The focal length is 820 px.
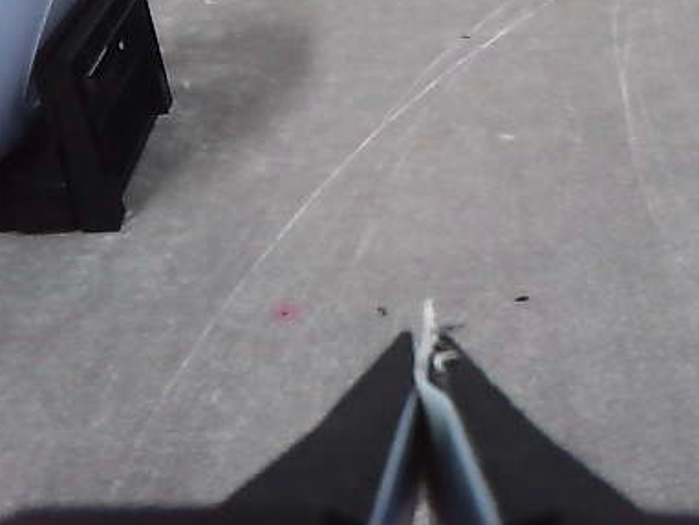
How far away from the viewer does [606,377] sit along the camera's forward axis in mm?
275

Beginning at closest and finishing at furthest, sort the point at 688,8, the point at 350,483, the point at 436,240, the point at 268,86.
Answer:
the point at 350,483
the point at 436,240
the point at 268,86
the point at 688,8

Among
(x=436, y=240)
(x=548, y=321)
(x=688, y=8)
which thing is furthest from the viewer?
(x=688, y=8)

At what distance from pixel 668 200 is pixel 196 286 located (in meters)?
0.201

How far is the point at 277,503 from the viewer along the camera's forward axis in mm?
81

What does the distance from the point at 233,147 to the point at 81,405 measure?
0.544 ft

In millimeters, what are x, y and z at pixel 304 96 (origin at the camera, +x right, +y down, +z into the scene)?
(-25, -91, 450)

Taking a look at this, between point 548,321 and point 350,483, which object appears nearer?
point 350,483

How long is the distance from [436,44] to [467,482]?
1.412 ft

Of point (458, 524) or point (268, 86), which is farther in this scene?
point (268, 86)

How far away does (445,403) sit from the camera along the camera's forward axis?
0.104 m

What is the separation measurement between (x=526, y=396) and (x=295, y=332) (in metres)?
0.087

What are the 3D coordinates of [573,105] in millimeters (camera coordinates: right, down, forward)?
(117, -82, 418)

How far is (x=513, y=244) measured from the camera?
0.333m

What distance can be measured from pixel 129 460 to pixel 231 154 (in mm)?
179

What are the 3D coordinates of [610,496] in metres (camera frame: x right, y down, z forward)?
(0.026, 0.024, 0.084)

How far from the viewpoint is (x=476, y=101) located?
0.429m

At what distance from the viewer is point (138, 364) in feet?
0.987

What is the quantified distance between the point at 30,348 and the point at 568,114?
0.877 ft

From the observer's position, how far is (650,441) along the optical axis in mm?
253

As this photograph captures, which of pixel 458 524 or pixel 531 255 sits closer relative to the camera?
pixel 458 524

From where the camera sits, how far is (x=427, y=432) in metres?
0.115

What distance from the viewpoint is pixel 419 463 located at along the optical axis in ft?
0.397
